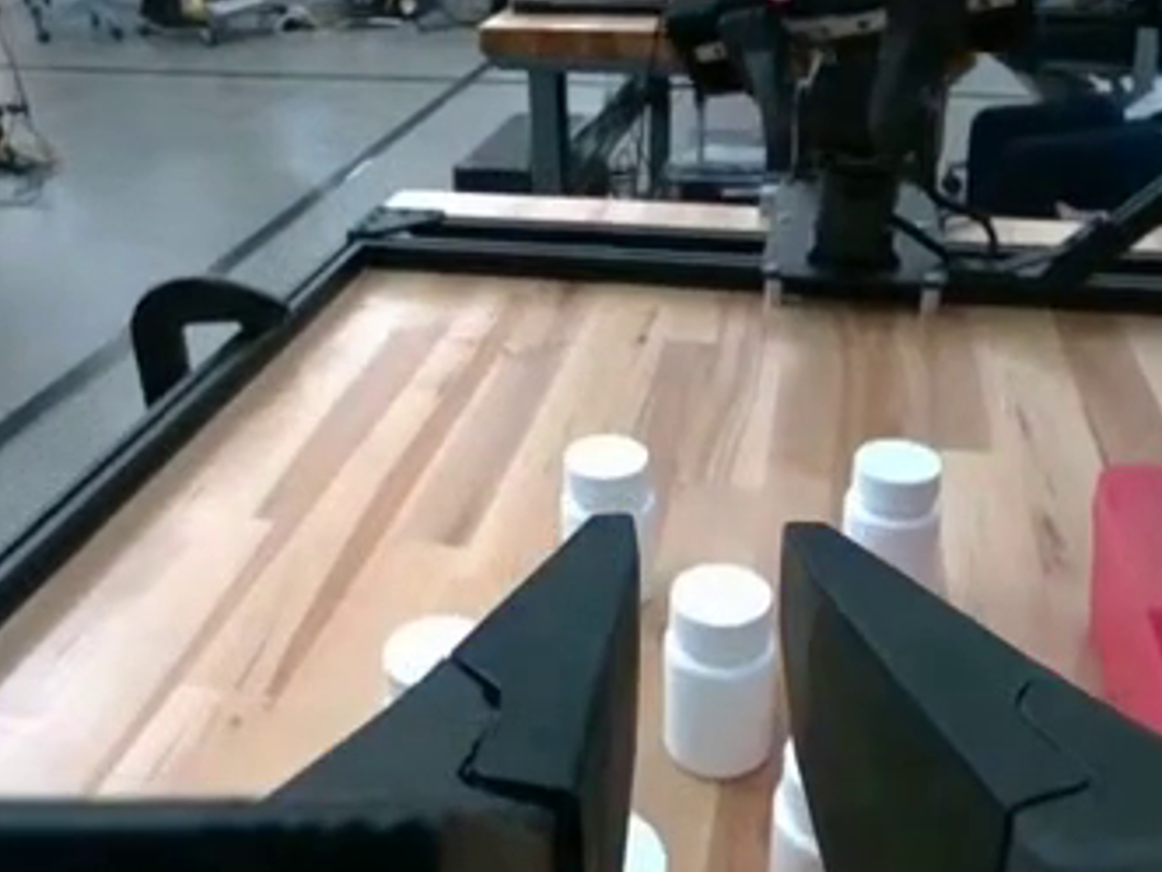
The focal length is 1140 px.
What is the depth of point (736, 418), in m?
0.650
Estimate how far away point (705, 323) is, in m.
0.764
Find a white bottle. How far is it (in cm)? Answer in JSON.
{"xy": [719, 723], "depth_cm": 39.8}
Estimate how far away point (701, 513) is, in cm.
56.6
